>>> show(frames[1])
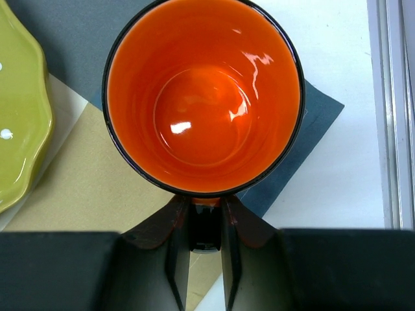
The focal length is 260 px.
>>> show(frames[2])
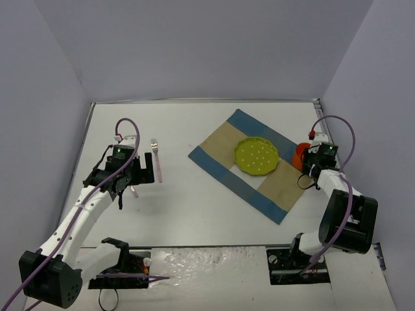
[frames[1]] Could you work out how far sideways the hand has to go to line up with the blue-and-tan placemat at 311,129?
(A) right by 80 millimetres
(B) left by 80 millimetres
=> A
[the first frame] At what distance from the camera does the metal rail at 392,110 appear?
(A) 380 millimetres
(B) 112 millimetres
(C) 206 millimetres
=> C
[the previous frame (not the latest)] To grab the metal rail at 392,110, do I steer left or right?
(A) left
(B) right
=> B
